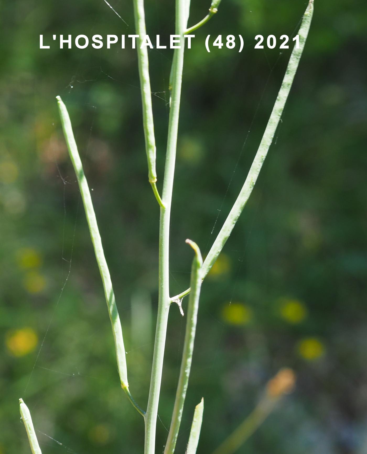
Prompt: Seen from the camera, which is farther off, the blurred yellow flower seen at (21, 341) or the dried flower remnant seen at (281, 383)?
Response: The blurred yellow flower.

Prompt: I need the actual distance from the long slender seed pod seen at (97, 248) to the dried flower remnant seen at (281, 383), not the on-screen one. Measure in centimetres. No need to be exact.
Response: Roughly 11 cm in a straight line.

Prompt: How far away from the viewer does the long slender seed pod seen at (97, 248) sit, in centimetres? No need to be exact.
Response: About 15 cm.

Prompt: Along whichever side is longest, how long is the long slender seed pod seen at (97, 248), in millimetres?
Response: My estimate is 72 mm.

